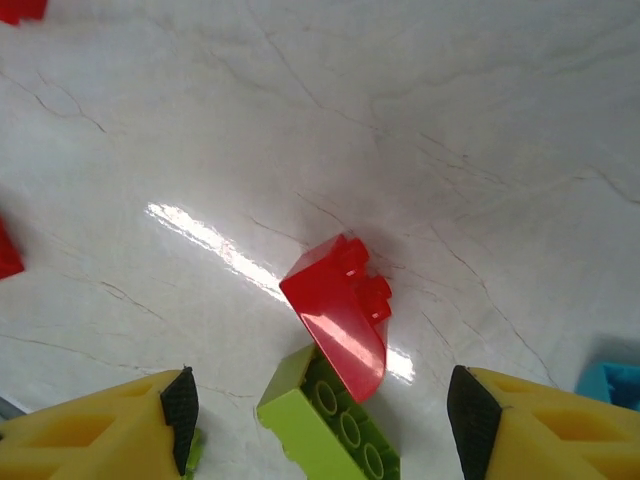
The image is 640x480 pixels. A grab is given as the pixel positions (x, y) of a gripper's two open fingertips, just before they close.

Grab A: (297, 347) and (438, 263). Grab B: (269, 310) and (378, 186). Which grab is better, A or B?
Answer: B

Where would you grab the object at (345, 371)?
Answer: [[308, 214], [393, 384]]

